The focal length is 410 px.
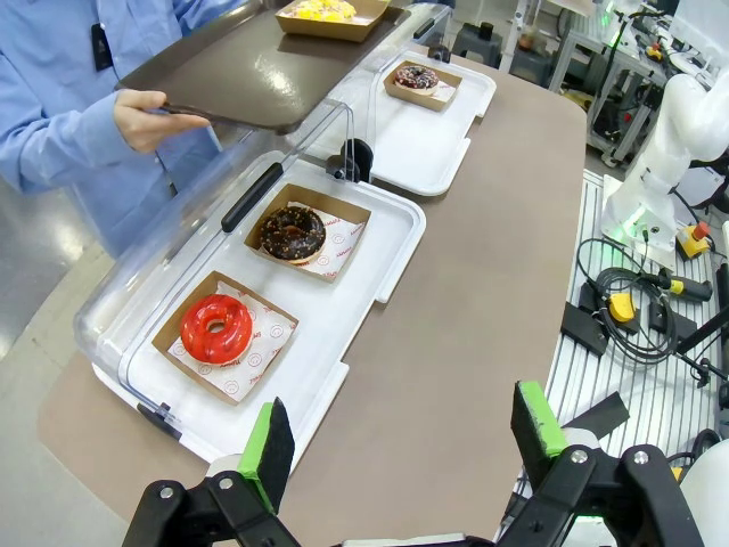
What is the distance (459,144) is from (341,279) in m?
0.357

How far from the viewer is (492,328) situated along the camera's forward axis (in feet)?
1.803

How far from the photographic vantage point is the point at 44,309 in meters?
1.424

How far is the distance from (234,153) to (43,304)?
1632 millimetres

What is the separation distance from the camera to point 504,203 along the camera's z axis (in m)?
0.677

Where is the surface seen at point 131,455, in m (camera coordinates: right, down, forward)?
(-0.283, 0.216, 0.418)

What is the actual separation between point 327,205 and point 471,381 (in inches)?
12.87

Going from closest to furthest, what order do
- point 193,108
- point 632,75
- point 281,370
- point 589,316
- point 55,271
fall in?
point 193,108 → point 281,370 → point 589,316 → point 55,271 → point 632,75

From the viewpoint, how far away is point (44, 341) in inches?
53.25

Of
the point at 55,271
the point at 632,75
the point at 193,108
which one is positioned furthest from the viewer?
the point at 632,75

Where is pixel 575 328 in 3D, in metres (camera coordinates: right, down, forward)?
(0.401, 0.095, 0.707)

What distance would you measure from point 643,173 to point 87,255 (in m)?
2.060

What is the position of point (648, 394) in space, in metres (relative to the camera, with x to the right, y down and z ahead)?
(0.558, 0.227, 0.650)

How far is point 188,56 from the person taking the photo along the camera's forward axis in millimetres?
487

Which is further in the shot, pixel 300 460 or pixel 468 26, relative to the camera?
pixel 468 26

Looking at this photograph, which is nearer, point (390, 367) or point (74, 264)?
point (390, 367)

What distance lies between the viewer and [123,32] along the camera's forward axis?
438 mm

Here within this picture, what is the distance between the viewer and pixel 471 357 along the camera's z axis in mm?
525

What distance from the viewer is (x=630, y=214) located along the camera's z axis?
82.1 centimetres

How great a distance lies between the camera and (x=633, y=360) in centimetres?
67.6

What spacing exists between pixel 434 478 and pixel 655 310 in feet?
2.133

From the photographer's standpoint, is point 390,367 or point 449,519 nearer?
point 449,519

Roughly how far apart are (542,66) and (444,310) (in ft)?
7.184
